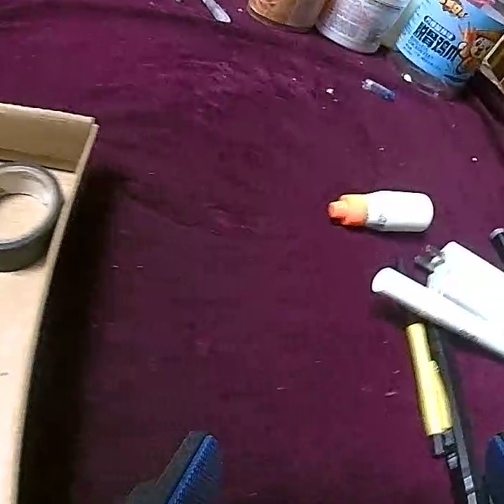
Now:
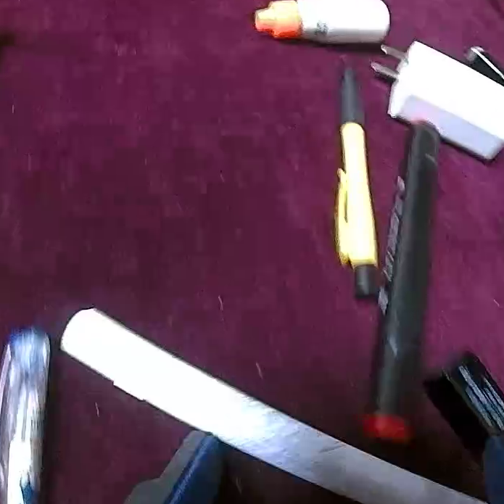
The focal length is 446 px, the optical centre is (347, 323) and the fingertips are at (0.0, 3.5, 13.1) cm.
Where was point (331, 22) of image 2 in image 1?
[389, 216]
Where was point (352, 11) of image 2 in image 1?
[405, 207]
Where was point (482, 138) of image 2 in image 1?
[494, 325]
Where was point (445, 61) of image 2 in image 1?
[472, 259]
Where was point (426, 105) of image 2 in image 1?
[455, 301]
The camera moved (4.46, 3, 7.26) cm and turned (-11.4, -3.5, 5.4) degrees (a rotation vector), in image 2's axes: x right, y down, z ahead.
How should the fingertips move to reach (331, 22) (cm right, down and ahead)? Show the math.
In image 1: (389, 216)
Lens distortion: too large to triangulate
Depth by eye ≈ 19.8 cm
Right of the camera ≈ -0.9 cm
Down from the camera ≈ -16.0 cm
Offset = (right, down, depth) - fingertips = (-0.9, -16.0, 19.8) - (0.0, 3.5, 13.1) = (-0.9, -19.5, 6.7) cm
Is that point where the fingertips would close? no
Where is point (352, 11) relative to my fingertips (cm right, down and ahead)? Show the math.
In image 1: (405, 207)
Lens distortion: too large to triangulate
Depth by eye ≈ 19.9 cm
Right of the camera ≈ 0.2 cm
Down from the camera ≈ -16.9 cm
Offset = (right, down, depth) - fingertips = (0.2, -16.9, 19.9) - (0.0, 3.5, 13.1) = (0.2, -20.4, 6.8) cm
Is that point where the fingertips would close? no
